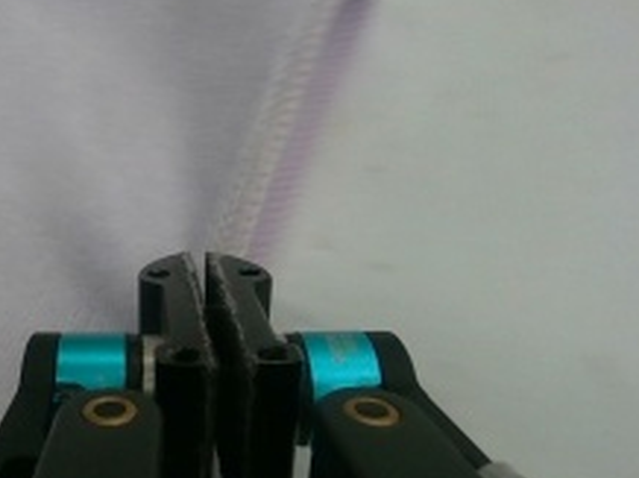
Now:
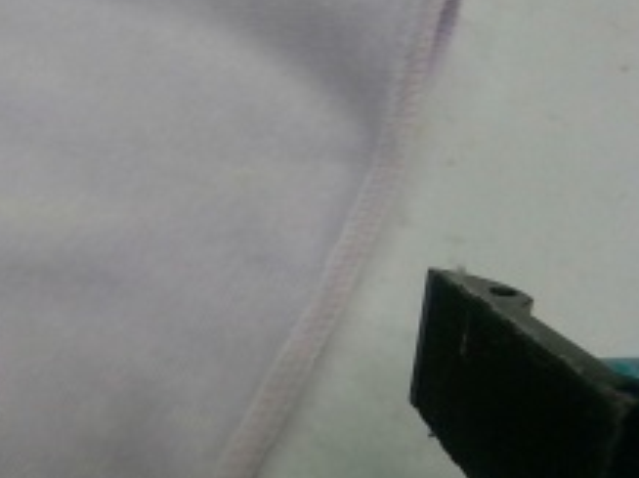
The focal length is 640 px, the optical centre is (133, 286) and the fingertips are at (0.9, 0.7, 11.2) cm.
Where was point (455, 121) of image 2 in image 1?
[379, 117]
